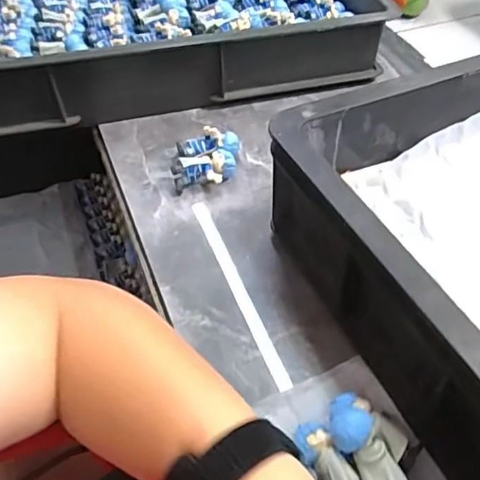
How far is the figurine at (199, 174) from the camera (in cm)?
49.7
